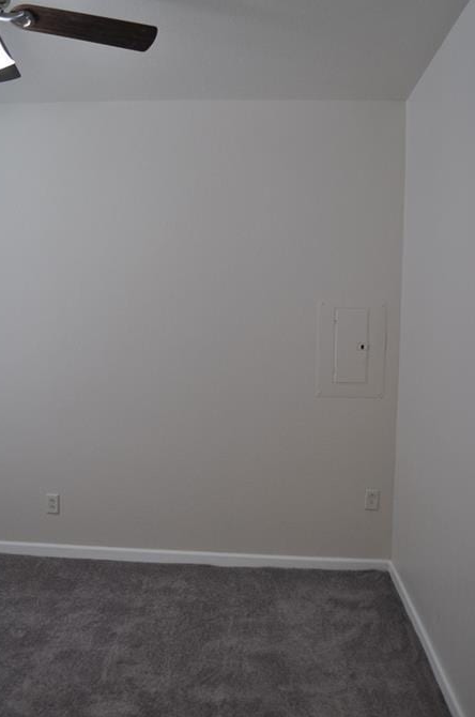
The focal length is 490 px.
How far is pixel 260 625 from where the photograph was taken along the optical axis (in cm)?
225

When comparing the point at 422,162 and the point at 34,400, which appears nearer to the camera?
the point at 422,162

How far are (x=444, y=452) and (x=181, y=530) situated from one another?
152cm

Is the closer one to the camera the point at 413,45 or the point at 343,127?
the point at 413,45

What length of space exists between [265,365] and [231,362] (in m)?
0.19

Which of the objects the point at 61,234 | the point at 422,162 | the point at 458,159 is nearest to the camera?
the point at 458,159

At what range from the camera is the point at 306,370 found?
267cm

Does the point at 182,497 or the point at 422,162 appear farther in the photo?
the point at 182,497

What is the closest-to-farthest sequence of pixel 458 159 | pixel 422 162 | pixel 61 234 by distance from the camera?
pixel 458 159 → pixel 422 162 → pixel 61 234

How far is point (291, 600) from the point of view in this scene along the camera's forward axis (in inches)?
96.4

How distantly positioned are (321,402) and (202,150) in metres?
1.49

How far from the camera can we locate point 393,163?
8.40 feet

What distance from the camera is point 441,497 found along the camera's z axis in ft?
6.41

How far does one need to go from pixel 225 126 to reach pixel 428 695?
2672mm

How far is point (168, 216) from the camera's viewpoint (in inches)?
104

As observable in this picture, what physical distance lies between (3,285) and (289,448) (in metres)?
1.83

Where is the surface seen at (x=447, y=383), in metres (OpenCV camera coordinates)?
(0.80, 0.09, 1.91)

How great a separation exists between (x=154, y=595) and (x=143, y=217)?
1.94 meters

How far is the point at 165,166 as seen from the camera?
2.62m

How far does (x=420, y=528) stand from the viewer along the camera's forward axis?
87.4 inches

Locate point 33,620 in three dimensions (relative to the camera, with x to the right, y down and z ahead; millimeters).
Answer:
(-918, 1175, 2249)

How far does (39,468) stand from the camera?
2.80 metres

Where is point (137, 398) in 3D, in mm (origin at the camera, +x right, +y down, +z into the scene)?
(-554, 220, 2732)
